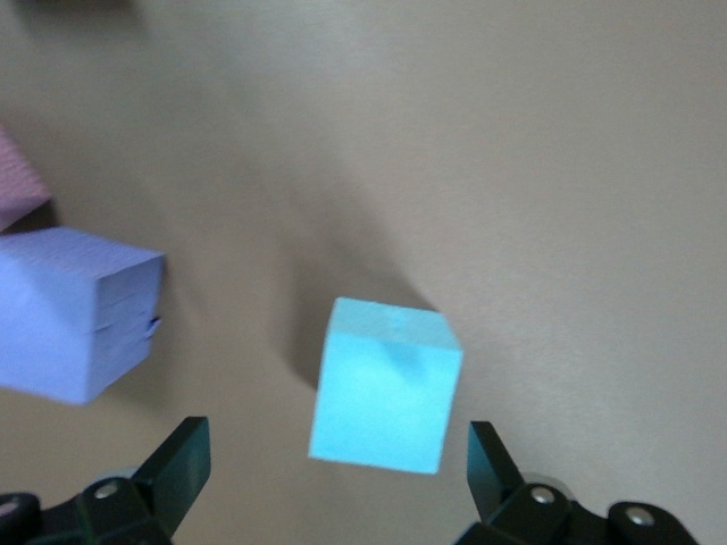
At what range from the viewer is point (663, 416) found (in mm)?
257

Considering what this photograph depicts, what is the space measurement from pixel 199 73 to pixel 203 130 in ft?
0.091

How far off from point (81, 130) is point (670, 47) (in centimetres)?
30.3

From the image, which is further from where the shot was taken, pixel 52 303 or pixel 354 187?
pixel 354 187

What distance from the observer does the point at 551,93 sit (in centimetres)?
22.2

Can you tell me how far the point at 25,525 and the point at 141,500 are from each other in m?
0.023

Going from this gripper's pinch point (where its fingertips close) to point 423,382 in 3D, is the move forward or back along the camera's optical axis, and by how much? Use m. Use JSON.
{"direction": "forward", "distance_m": 0.026}

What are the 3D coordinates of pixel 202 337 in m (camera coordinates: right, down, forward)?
(-0.094, 0.034, 0.250)

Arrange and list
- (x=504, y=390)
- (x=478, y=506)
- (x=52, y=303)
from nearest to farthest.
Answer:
(x=478, y=506), (x=52, y=303), (x=504, y=390)

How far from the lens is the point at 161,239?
23.9 centimetres

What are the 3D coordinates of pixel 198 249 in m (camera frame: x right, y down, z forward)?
(-0.092, -0.015, 0.240)

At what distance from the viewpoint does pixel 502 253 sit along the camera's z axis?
9.41 inches

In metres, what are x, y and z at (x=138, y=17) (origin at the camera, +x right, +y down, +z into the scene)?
(-0.114, -0.130, 0.217)

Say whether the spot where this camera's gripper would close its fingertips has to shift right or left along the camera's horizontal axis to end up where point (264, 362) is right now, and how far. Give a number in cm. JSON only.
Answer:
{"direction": "left", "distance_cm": 4.9}

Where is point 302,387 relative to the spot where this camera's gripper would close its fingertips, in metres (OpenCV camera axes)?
(-0.027, 0.002, 0.091)

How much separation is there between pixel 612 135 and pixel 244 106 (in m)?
0.191

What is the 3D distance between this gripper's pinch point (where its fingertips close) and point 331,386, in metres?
0.032

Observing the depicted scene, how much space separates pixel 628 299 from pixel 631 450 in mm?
94

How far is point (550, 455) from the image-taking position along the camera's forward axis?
0.263m

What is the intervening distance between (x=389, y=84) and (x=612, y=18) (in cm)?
11.4

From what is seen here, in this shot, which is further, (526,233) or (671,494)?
(671,494)

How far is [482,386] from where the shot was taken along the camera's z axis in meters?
0.254

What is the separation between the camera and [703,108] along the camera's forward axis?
0.223 metres

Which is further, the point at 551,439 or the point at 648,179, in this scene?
the point at 551,439

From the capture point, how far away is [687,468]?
26.3 centimetres

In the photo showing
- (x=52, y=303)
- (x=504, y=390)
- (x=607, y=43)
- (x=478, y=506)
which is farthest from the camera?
(x=504, y=390)

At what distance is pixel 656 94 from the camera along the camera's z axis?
222 millimetres
